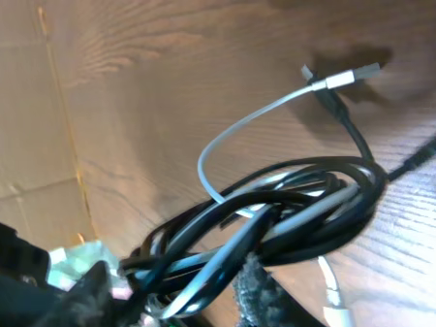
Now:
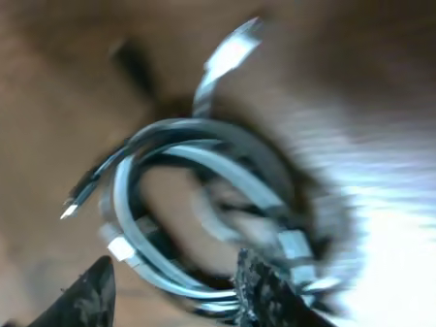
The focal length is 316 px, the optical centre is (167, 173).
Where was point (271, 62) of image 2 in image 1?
out of view
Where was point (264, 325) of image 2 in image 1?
on the gripper
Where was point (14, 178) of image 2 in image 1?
[181, 129]
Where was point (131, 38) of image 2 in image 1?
out of view
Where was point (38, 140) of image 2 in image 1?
[222, 91]
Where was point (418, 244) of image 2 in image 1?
out of view
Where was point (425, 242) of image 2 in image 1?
out of view
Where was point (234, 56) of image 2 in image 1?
out of view
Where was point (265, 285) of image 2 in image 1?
on the gripper
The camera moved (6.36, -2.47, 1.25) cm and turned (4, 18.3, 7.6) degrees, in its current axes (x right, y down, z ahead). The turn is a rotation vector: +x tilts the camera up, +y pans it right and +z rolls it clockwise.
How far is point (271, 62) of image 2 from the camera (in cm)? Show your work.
Same point in image 1: out of view, so can't triangulate
Depth by eye ≈ 12.8 cm
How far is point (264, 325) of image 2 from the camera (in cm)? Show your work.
Same point in image 1: it moves with the camera, so can't triangulate
Depth by eye ≈ 8.0 cm
